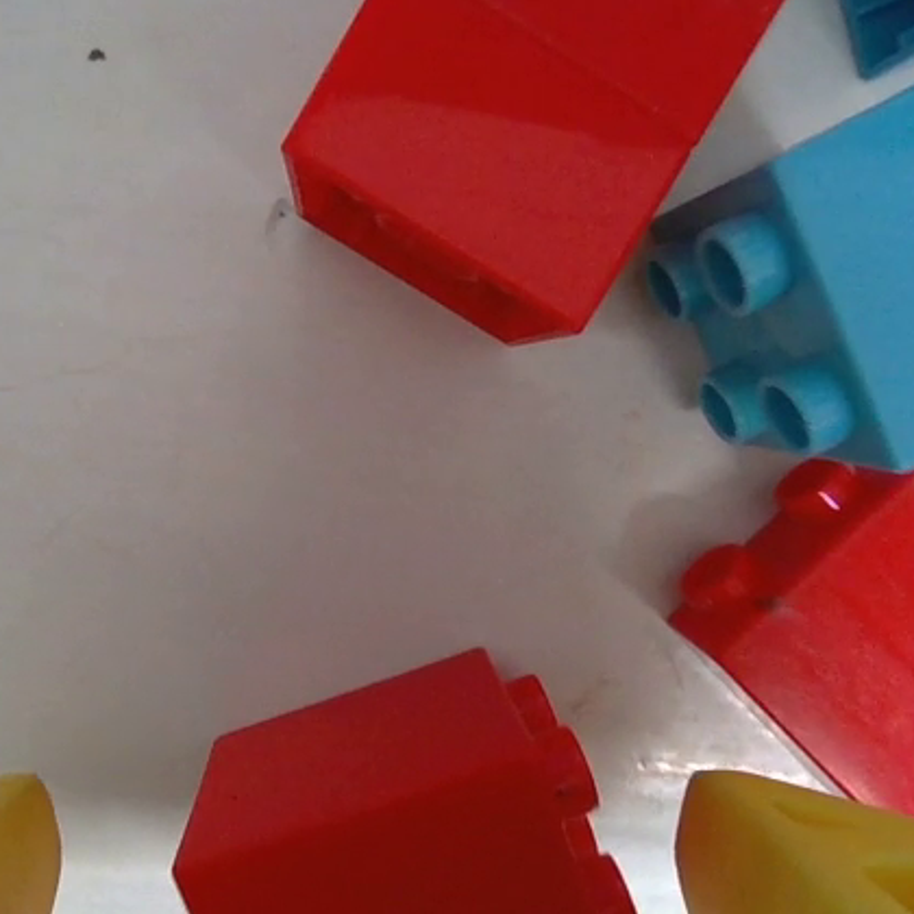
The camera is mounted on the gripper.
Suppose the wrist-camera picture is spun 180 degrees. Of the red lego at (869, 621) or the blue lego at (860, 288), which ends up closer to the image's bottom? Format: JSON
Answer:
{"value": "the blue lego"}
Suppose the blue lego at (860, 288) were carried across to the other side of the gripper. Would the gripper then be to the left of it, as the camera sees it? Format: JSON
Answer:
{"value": "no"}
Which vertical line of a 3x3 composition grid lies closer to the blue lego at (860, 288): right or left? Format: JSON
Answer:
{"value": "right"}
